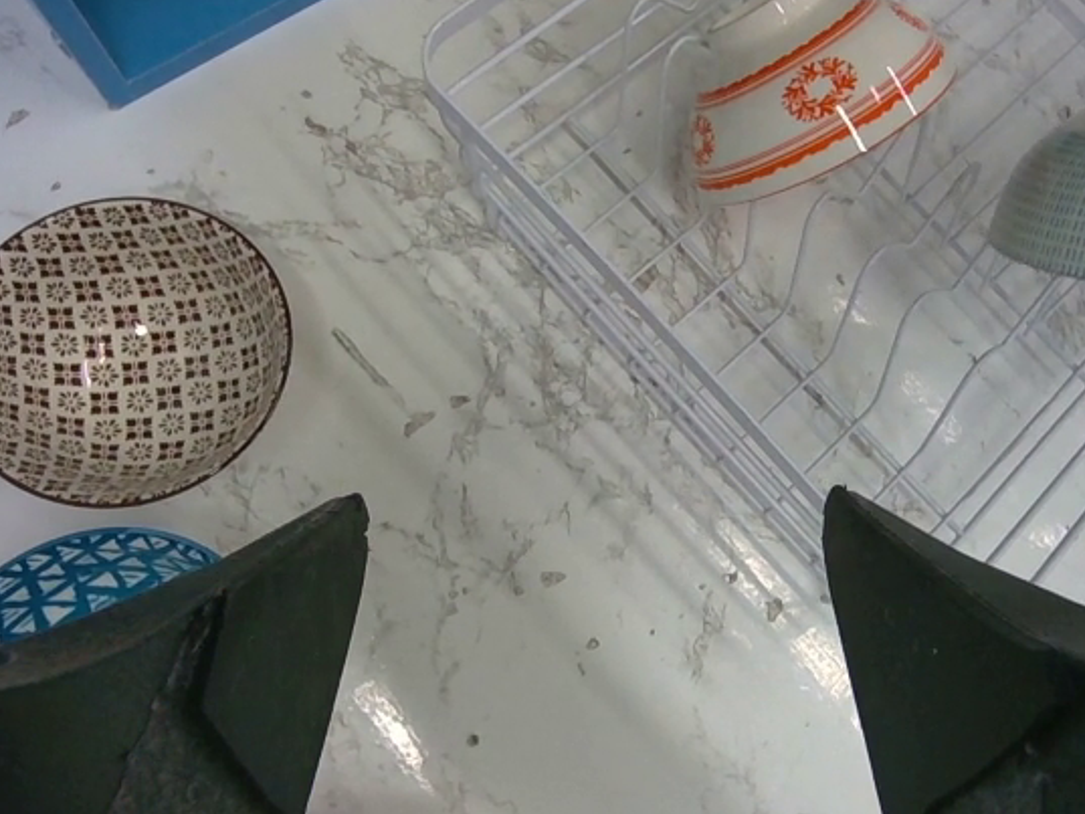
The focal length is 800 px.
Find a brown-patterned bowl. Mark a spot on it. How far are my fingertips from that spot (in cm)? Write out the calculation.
Where the fingertips would meet: pixel (592, 512), depth ≈ 14.9 cm
Brown-patterned bowl: pixel (116, 350), depth ≈ 32.8 cm
Forward = object depth - fingertip depth = 32.8 - 14.9 = 17.9 cm
Right of the fingertips ≈ -20.1 cm
Down from the fingertips ≈ -4.5 cm
Distance = √(forward² + right² + down²) = √(17.9² + (-20.1)² + (-4.5)²) = 27.3 cm
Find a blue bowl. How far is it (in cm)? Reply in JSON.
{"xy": [55, 580], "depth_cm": 27.5}
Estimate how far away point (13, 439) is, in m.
0.281
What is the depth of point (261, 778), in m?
0.103
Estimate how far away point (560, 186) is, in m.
0.393
